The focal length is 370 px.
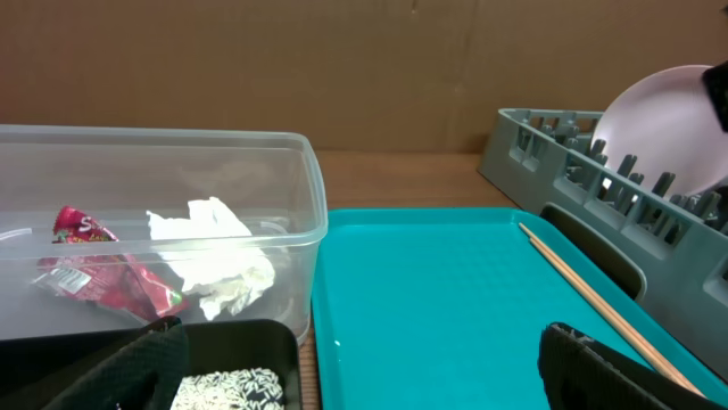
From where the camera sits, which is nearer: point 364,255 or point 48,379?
point 48,379

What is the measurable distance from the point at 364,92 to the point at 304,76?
97mm

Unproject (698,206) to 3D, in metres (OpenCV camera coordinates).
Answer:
(0.378, 0.000, 0.414)

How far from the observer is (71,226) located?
298mm

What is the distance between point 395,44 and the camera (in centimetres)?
55.6

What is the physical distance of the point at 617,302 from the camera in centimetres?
35.5

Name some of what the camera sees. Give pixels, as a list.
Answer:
- clear tub [307,228]

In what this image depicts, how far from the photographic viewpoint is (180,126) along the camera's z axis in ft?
1.84

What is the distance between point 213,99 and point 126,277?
39.5 centimetres

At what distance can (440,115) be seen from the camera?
632mm

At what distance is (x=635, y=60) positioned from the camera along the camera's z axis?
0.65 metres

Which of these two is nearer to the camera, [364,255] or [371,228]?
[364,255]

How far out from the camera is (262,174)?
1.265ft

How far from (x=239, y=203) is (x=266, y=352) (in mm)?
190

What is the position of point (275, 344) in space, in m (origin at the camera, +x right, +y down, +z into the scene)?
(-0.061, 0.094, 0.251)

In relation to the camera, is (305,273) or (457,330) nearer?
(305,273)

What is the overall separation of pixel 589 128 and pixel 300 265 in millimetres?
628

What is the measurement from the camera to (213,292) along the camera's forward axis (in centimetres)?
25.6
